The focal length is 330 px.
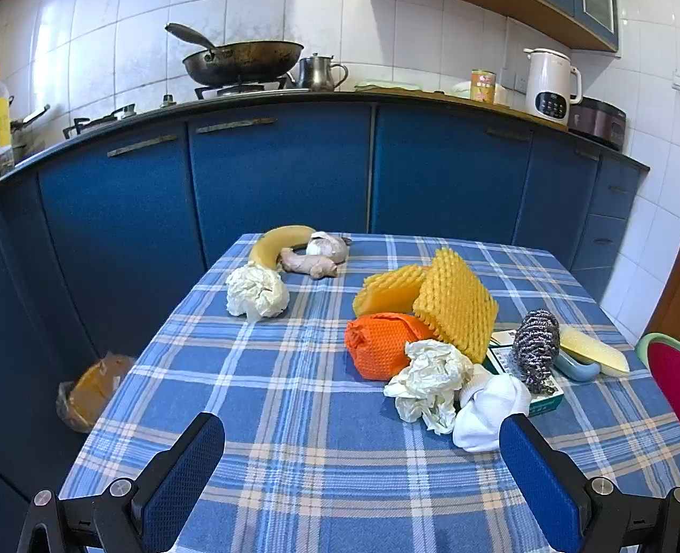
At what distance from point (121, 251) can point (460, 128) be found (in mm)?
818

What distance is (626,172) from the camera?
899mm

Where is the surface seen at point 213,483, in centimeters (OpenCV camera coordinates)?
(-8.6, 13.1, 17.2)

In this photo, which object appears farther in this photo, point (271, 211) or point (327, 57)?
point (327, 57)

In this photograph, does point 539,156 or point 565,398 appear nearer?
point 565,398

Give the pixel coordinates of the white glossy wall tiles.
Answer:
[79,46]

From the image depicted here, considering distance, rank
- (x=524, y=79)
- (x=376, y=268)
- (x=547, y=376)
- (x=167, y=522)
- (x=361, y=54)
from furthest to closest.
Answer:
(x=524, y=79)
(x=361, y=54)
(x=376, y=268)
(x=547, y=376)
(x=167, y=522)

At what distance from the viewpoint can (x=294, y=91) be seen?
0.587m

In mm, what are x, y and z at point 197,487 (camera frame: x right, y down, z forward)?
(-45, 61, 77)

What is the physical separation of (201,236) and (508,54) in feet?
4.618

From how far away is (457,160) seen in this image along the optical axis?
2.409 ft

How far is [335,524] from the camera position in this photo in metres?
0.151

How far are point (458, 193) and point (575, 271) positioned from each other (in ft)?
2.371

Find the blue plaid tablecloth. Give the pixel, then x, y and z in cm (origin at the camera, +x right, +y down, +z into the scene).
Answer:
(318, 515), at (-1.5, 13.9, 15.6)

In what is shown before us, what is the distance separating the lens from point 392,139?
67.5 centimetres

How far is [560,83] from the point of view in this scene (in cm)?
78.7

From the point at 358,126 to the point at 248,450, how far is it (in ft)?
2.075

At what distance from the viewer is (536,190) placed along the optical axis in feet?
2.740

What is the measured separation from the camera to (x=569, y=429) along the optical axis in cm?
19.5
